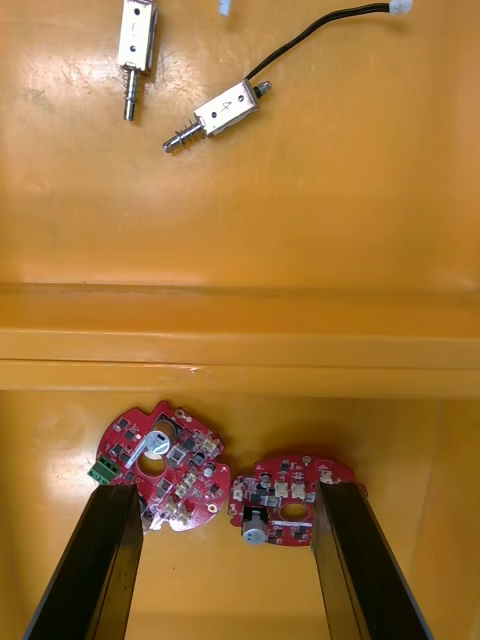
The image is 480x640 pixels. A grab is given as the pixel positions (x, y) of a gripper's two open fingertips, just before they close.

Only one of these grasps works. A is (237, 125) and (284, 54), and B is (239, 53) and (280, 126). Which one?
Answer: B

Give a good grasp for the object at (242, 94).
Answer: [[197, 86], [234, 151]]

